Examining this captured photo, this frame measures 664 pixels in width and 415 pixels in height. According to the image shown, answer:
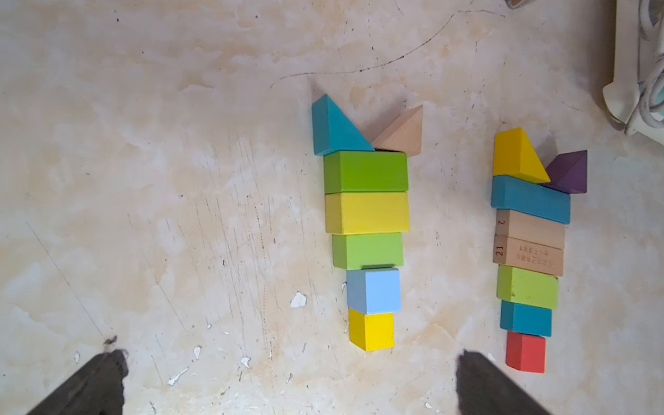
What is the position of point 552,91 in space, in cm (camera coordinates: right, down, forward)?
(24.3, -12.5, 42.8)

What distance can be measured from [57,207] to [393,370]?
281 millimetres

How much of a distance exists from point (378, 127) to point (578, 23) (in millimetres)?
321

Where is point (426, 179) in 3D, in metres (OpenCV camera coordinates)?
(0.084, -0.026, 0.342)

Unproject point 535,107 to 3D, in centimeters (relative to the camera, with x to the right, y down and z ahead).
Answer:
(21.7, -10.4, 41.4)

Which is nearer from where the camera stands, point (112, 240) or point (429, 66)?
point (112, 240)

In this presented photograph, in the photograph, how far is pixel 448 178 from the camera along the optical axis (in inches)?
13.95

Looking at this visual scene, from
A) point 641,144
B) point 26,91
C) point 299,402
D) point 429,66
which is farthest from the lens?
point 641,144

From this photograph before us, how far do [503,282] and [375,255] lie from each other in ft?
0.52

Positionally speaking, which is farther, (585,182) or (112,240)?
(585,182)

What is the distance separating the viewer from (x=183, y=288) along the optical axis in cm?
24.3

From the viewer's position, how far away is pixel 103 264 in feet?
0.72

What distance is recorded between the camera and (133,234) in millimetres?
229

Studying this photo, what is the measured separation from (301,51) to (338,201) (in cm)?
12.3

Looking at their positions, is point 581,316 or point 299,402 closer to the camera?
point 299,402

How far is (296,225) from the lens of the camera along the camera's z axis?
283mm

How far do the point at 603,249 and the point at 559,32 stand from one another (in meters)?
0.24

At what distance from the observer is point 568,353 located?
413mm

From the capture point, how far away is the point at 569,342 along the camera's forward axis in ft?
1.36

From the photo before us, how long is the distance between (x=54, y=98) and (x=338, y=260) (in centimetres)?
22.8

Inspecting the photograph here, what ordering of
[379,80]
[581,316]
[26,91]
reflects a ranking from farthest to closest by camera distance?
[581,316]
[379,80]
[26,91]

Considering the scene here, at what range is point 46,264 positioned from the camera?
0.20 m

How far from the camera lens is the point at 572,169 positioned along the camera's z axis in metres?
0.39
